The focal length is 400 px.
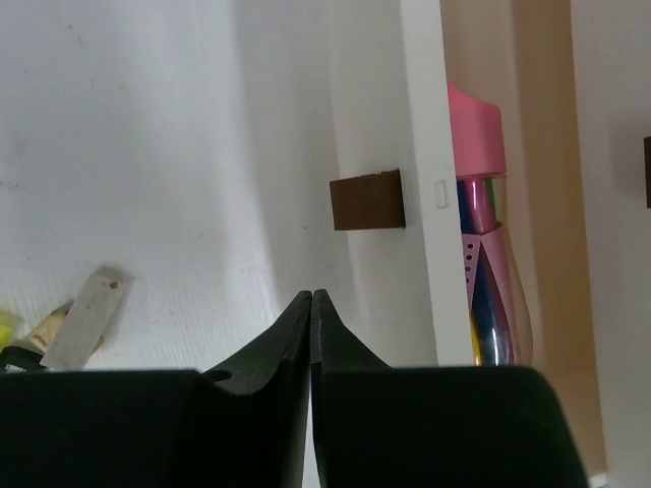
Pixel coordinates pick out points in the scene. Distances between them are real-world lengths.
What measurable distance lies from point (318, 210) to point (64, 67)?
0.17 metres

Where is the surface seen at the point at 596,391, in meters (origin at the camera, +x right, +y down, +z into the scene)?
(0.100, 0.054, 0.148)

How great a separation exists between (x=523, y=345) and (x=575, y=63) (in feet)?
0.38

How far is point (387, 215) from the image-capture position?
0.467 feet

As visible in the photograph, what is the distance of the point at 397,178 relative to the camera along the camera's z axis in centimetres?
13.8

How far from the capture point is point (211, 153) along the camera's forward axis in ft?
0.82

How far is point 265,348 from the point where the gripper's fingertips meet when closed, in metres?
0.06

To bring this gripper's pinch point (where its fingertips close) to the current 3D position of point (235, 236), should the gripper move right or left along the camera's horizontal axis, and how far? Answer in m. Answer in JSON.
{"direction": "left", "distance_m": 0.054}

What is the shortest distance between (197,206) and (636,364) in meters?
0.23

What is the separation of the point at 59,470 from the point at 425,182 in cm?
11.5

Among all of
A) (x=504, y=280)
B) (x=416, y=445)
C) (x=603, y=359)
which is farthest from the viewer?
(x=504, y=280)

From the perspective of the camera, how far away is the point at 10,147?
0.22 m

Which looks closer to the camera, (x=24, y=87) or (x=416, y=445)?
(x=416, y=445)

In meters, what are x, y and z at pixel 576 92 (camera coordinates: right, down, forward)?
(0.083, -0.052, 0.132)

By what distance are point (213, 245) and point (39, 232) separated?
97mm

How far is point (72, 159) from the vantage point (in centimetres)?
22.9

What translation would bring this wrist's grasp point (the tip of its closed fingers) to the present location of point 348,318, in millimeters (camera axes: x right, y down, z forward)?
(20, 32, 136)

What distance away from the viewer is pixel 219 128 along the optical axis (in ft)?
0.82

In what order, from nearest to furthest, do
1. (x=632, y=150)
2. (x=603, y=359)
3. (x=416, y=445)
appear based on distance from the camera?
1. (x=416, y=445)
2. (x=632, y=150)
3. (x=603, y=359)

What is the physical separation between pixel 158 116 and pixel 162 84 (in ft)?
0.06

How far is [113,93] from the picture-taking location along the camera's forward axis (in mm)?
233

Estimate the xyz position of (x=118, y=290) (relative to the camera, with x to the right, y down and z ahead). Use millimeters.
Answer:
(-121, 25, 232)

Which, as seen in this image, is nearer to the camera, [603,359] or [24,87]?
[603,359]

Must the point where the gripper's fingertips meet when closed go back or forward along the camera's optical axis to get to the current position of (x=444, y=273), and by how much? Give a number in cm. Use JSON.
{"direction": "back", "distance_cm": 2.1}

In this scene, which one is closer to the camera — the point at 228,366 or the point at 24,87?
the point at 228,366

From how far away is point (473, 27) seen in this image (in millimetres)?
179

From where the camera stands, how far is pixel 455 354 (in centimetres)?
13.1
